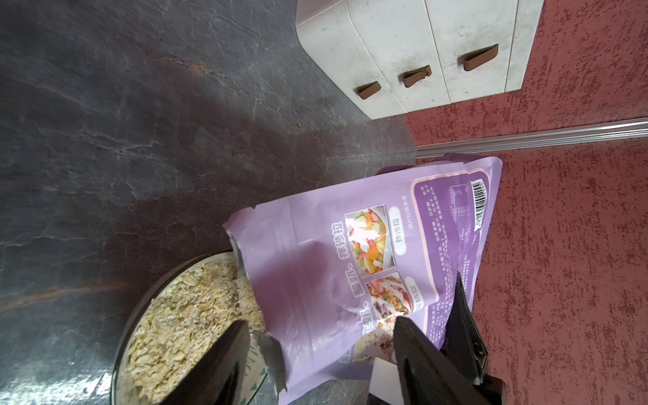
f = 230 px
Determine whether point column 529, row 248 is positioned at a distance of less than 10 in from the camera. No
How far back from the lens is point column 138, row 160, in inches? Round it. Estimated at 6 in.
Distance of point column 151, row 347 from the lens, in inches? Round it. I'd say 5 in.
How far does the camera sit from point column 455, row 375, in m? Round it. Estimated at 0.06 m.
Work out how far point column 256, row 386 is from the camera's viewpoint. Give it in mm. Maybe 179 mm.
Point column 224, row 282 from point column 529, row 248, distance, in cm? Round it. Roughly 80 cm.
